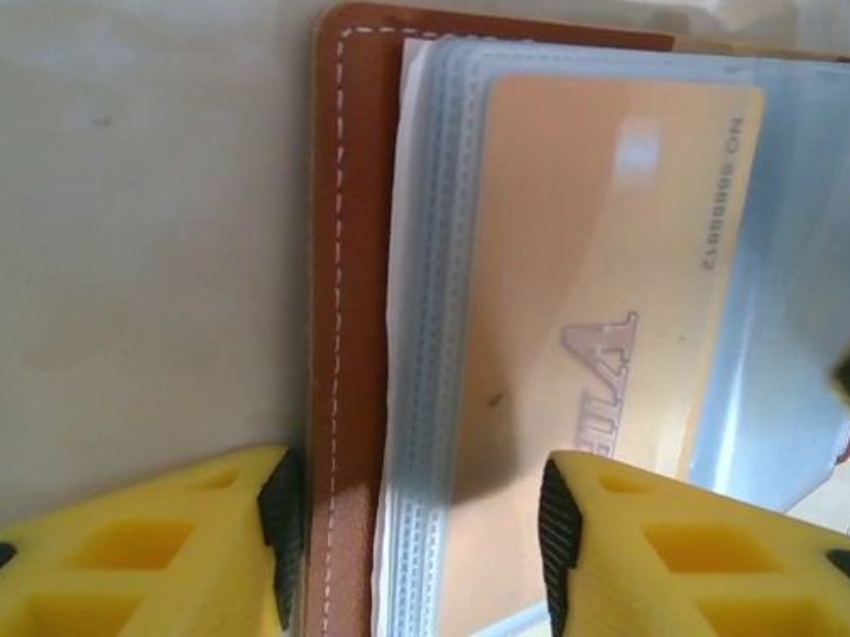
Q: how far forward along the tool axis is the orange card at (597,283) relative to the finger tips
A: 14 mm
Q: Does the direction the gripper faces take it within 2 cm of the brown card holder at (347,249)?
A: Nope
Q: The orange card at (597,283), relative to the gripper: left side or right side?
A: Right
